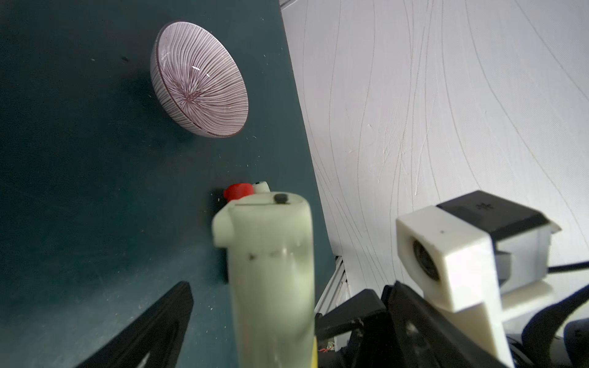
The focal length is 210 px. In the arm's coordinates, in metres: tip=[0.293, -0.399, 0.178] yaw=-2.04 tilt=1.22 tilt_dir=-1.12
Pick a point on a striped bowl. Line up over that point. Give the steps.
Striped bowl: at (199, 86)
Going straight down, the gripper lands at: (123, 280)
Offset right in the picture ≈ 0.021 m
Offset up in the picture ≈ 0.204 m
Picture right, in the arm's axes = (cos(yaw), sin(yaw)) = (cos(-2.04), sin(-2.04)) = (-0.452, -0.892)
Picture up, in the arm's axes = (-sin(yaw), cos(yaw)) = (0.892, -0.452)
Move = offset right × picture right + offset up × picture up = 0.021 × (-0.452, -0.892) + 0.204 × (0.892, -0.452) = (0.172, -0.111) m
Target = tip + move = (0.293, -0.399) + (0.172, -0.111) = (0.465, -0.510) m
Length of the move = √(0.172² + (-0.111)²) = 0.205 m
Lined up already (within 0.02 m)? 0.205 ≥ 0.02, so no
